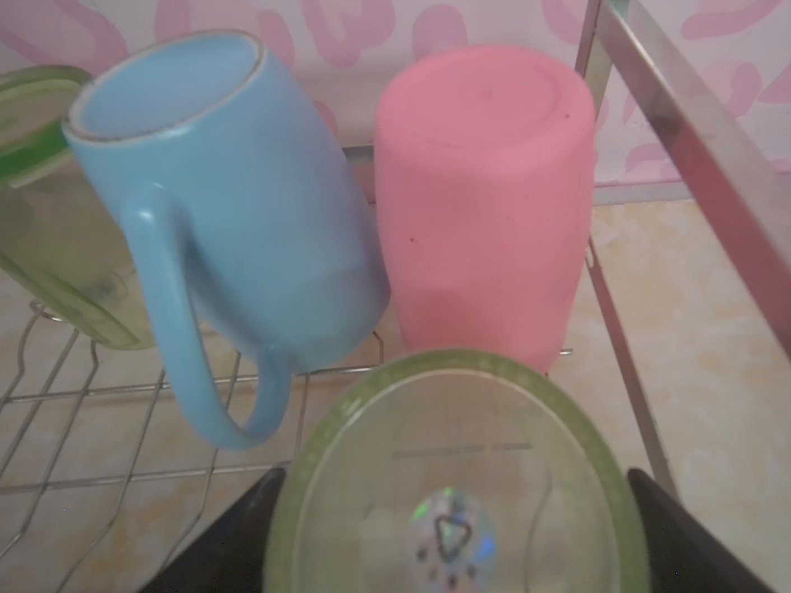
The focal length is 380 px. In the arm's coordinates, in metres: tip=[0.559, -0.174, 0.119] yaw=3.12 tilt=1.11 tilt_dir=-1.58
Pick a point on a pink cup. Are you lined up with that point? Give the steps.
Pink cup: at (486, 148)
Going straight down, the gripper lands at: (452, 533)
Gap right in the picture: about 0.011 m
Gap up in the picture: about 0.058 m
Picture right, in the arm's axes = (cos(yaw), sin(yaw)) = (cos(3.12), sin(3.12)) = (-1.000, 0.022)
Picture up, in the arm's axes = (-sin(yaw), cos(yaw)) = (-0.022, -1.000)
Move = gap right * picture right + gap up * picture up = 0.011 * (-1.000, 0.022) + 0.058 * (-0.022, -1.000) = (-0.012, -0.058) m
Target = tip + move = (0.559, -0.174) + (-0.012, -0.058) = (0.547, -0.232) m
Distance to move = sqrt((-0.012)^2 + (-0.058)^2) = 0.059 m
Lined up (within 0.02 m)? 0.059 >= 0.02, so no
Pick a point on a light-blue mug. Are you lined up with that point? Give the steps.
Light-blue mug: at (206, 151)
Going straight down, the gripper lands at: (452, 533)
Gap right in the picture: about -0.060 m
Gap up in the picture: about 0.068 m
Picture right, in the arm's axes = (cos(yaw), sin(yaw)) = (cos(3.12), sin(3.12)) = (-1.000, 0.022)
Picture up, in the arm's axes = (-sin(yaw), cos(yaw)) = (-0.022, -1.000)
Move = gap right * picture right + gap up * picture up = -0.060 * (-1.000, 0.022) + 0.068 * (-0.022, -1.000) = (0.059, -0.069) m
Target = tip + move = (0.559, -0.174) + (0.059, -0.069) = (0.618, -0.243) m
Distance to move = sqrt(0.059^2 + (-0.069)^2) = 0.091 m
Lined up (within 0.02 m)? 0.091 >= 0.02, so no
